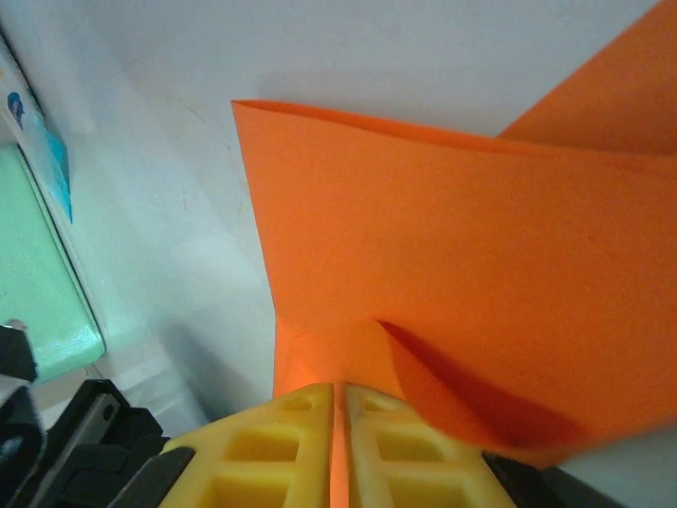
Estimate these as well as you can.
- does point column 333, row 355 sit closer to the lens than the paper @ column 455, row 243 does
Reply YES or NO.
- NO
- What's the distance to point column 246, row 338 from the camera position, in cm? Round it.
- 13cm
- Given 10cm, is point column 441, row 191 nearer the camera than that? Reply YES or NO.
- YES
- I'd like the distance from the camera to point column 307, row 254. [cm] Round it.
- 9cm
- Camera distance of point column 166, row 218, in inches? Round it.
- 6in
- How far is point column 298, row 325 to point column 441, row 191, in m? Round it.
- 0.05m
